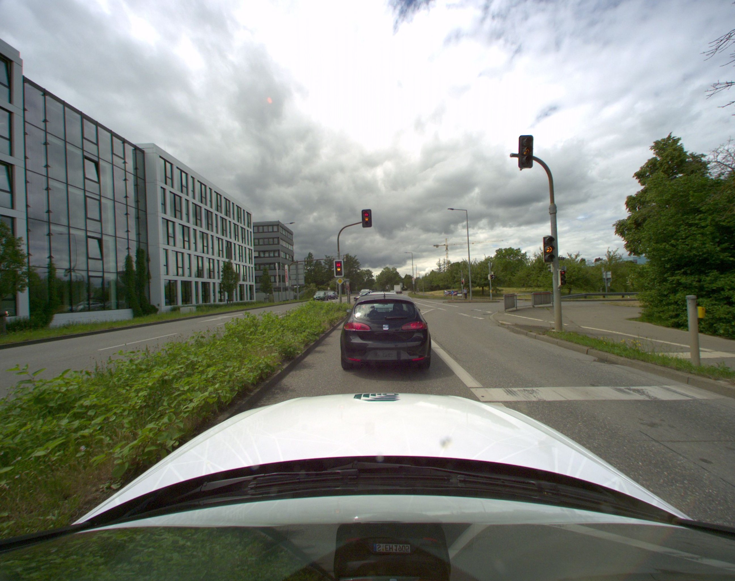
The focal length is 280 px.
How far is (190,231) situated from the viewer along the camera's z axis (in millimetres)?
36277

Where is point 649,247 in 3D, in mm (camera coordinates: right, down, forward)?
(10775, -1598, 10719)

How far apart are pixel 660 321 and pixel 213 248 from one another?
155 ft

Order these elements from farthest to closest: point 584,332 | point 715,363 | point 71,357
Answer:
point 584,332 → point 71,357 → point 715,363

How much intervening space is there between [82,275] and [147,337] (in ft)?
71.7

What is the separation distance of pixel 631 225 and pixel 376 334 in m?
23.3

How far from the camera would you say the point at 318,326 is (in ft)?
31.0

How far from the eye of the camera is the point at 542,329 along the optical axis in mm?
9050

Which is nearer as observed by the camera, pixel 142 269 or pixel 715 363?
pixel 715 363

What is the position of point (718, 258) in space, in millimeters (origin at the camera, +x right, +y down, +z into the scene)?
(10456, -904, 8325)

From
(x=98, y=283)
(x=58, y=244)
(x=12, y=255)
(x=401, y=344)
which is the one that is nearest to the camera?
(x=401, y=344)

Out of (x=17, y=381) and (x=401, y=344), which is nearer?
(x=401, y=344)

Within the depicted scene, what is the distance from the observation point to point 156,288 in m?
30.5

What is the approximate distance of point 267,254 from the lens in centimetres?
7368

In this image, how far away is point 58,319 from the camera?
2166 cm

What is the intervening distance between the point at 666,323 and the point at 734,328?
2354mm

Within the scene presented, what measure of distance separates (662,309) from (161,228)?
41402mm

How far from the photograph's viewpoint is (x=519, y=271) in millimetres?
49922

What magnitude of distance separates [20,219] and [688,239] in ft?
118

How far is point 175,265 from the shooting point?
1326 inches

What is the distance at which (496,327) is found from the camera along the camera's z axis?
1081cm

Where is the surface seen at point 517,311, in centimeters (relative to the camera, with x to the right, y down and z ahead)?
(855, 134, 1626)

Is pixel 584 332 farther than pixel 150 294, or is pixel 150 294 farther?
pixel 150 294
